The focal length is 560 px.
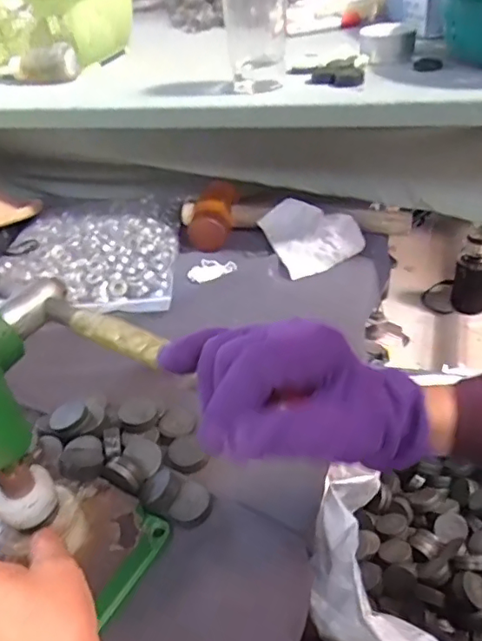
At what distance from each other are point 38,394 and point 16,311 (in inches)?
8.60

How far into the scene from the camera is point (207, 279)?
27.33 inches

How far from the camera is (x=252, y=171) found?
79.1 centimetres

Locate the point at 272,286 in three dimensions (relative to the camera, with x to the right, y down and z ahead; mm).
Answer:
(38, -40, 686)

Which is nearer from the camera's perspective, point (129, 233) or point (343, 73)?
point (343, 73)

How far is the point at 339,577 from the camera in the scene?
0.459 meters

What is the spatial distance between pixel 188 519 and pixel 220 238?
0.412 m

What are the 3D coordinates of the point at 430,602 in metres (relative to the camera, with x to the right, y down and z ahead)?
(0.173, 0.258, 0.497)

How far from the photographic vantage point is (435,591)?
0.500 metres

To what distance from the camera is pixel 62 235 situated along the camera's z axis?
2.491 ft

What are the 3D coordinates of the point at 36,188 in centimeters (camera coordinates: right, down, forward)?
(-36.5, -23.4, 102.2)

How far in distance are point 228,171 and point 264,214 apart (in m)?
0.101

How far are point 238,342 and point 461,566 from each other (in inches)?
14.86

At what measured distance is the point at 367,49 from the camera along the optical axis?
74.6 centimetres

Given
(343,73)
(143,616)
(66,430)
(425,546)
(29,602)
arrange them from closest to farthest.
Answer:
(29,602) < (143,616) < (66,430) < (425,546) < (343,73)

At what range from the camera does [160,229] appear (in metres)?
0.754

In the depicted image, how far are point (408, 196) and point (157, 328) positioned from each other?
398mm

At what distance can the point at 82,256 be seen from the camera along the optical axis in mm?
726

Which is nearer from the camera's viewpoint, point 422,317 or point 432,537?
point 432,537

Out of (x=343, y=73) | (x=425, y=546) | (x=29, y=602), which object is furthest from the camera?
(x=343, y=73)

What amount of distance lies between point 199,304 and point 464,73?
15.07 inches

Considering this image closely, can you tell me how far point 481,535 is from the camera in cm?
53.4

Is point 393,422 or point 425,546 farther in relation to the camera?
point 425,546
